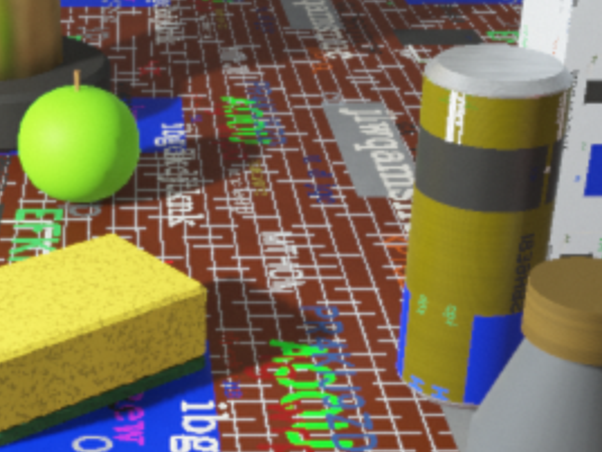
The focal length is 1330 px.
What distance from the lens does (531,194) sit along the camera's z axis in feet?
1.618

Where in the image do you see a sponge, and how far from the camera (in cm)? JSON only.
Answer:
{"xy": [55, 336], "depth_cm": 49.0}

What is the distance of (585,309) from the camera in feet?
0.996

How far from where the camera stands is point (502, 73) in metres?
0.485

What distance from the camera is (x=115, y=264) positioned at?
1.801 feet

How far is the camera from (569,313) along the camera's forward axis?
304mm

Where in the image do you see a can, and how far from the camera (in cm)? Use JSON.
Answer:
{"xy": [479, 214], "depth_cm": 49.3}

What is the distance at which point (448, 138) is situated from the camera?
0.488m

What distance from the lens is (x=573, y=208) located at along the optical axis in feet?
2.025
